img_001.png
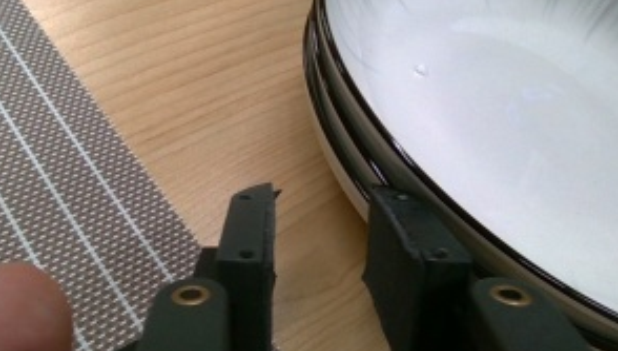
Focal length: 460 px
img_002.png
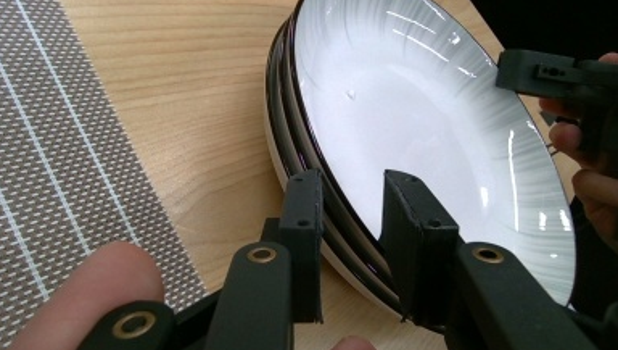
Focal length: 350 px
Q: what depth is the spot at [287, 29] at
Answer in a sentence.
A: The depth is 123 millimetres.
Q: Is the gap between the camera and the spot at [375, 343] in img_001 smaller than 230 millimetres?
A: yes
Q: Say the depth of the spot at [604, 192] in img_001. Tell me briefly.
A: Around 166 millimetres.
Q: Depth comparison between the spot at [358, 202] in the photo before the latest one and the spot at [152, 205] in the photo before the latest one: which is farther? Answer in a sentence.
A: The farther one is the spot at [152, 205] in the photo before the latest one.
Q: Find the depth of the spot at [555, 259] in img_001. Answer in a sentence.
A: The camera is 131 millimetres from the spot at [555, 259] in img_001.
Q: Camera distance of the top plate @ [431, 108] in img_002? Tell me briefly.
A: Close to 207 millimetres.
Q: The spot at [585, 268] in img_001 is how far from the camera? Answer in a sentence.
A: I'd say 133 millimetres.
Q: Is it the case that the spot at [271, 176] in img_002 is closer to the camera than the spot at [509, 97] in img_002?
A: yes
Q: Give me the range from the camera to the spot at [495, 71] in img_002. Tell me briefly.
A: 214 millimetres or so.
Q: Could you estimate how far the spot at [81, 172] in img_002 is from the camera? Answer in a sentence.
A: The camera is 113 millimetres from the spot at [81, 172] in img_002.
